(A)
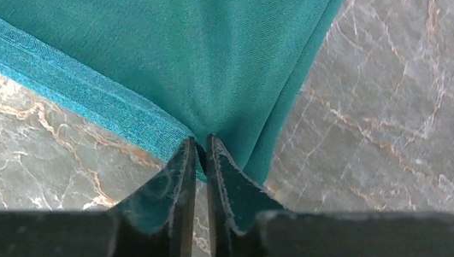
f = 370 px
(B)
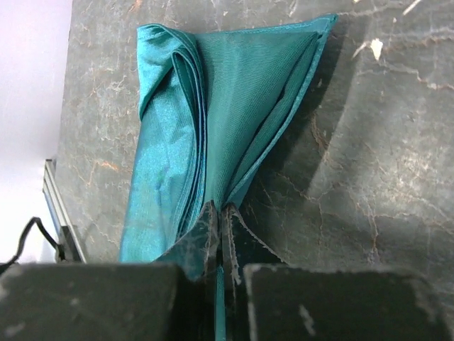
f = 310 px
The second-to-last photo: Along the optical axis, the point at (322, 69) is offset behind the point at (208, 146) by 4.1 centimetres.
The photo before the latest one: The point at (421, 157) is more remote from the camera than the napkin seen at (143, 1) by 3.5 centimetres.
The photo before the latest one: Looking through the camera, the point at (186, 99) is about 16.3 centimetres away.
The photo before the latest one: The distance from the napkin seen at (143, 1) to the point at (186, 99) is 4.7 centimetres.
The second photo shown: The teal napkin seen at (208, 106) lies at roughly 17.7 centimetres from the camera.
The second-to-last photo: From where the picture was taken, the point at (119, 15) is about 15.4 centimetres away.
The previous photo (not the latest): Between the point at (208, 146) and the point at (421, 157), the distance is 11.8 centimetres.
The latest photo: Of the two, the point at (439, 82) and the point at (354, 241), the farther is the point at (354, 241).
